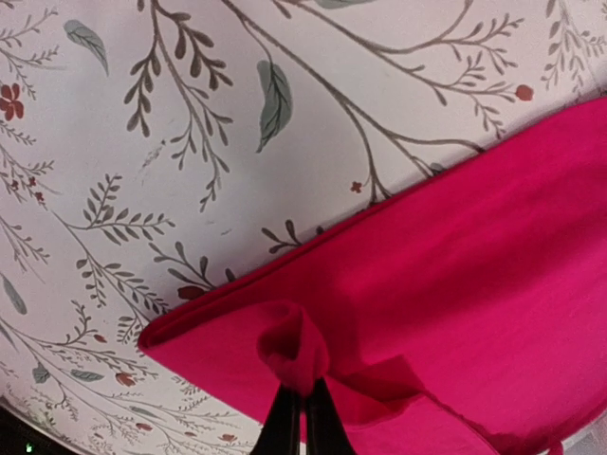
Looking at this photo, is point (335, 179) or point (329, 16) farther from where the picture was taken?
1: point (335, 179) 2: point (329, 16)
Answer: 1
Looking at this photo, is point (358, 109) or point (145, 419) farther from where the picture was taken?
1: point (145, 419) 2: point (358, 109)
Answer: 1
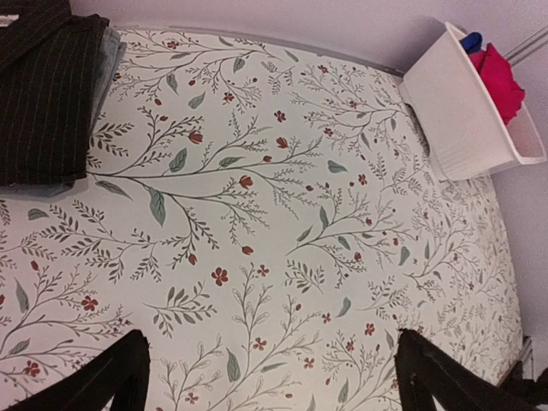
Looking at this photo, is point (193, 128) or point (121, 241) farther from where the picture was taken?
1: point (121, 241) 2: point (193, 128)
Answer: 2
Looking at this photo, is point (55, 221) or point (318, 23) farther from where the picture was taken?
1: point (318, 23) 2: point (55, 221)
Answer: 1
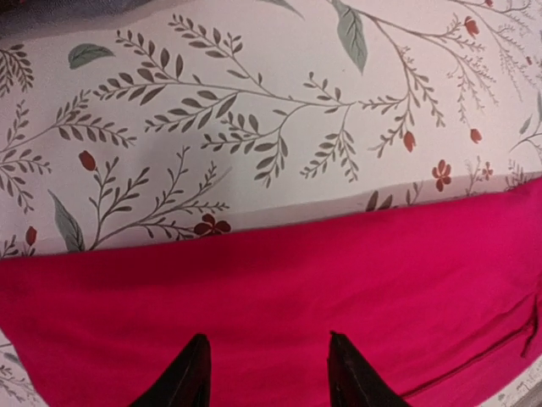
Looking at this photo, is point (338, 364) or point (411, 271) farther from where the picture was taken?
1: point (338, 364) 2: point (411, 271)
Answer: 2
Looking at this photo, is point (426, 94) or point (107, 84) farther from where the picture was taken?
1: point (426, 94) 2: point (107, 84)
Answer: 1
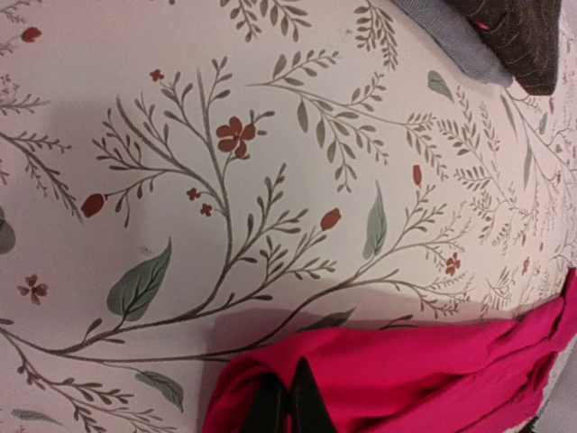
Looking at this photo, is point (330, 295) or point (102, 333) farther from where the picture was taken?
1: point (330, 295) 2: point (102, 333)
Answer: 1
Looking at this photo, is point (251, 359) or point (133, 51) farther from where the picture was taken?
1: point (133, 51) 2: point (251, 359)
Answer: 2
